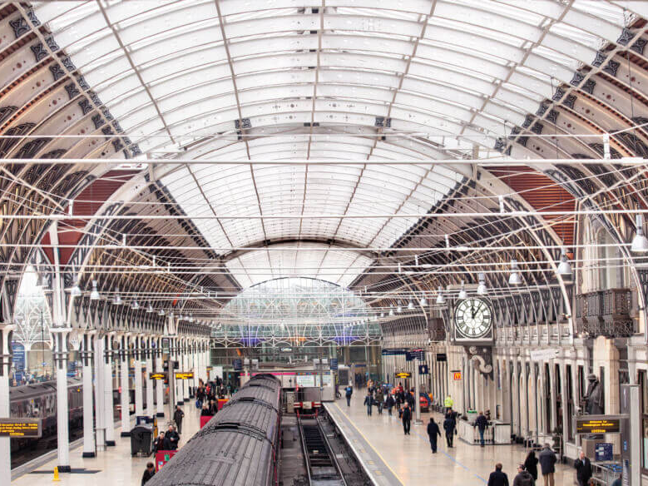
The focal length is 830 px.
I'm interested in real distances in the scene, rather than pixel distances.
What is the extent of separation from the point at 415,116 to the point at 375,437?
64.6 ft

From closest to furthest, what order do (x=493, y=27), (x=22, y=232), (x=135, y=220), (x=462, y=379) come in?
1. (x=493, y=27)
2. (x=22, y=232)
3. (x=135, y=220)
4. (x=462, y=379)

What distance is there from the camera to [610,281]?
29.5 metres

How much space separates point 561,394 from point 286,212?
22981 millimetres

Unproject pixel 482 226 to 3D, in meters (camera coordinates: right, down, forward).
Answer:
(7.33, -0.75, 38.74)

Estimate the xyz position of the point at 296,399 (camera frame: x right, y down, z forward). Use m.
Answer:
(-2.00, 11.37, 60.84)

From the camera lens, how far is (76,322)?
122ft

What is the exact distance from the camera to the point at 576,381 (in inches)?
1261

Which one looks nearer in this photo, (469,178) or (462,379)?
(469,178)

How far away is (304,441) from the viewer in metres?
43.9

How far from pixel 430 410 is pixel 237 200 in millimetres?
22651

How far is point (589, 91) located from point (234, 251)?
4305 cm

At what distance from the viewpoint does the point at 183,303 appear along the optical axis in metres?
75.8

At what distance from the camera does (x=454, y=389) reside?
2181 inches

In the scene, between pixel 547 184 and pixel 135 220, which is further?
pixel 135 220

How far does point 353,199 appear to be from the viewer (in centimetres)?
4541

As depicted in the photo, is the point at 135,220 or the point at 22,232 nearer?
the point at 22,232

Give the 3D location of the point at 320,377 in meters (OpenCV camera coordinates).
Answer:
(-0.25, 10.14, 63.03)

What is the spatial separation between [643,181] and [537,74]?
4.20 m

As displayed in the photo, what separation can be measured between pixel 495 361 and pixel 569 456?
13.3 metres

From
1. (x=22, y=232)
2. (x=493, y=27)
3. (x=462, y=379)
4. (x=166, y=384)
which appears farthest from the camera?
(x=166, y=384)

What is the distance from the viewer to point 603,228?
29405 millimetres

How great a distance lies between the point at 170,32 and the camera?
875 inches
